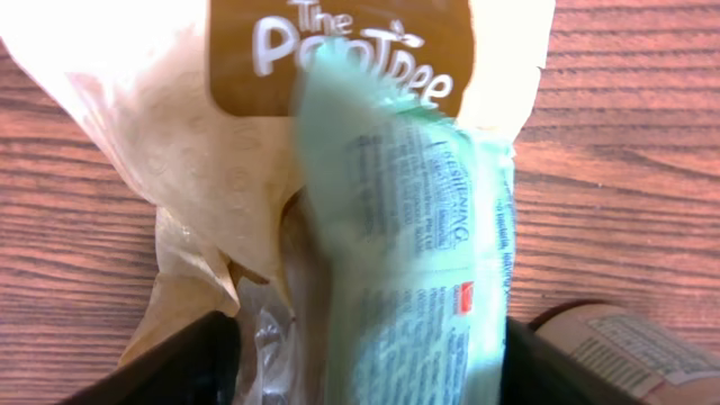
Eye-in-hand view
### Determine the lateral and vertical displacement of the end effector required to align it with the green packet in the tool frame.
0.9 cm right and 4.9 cm up

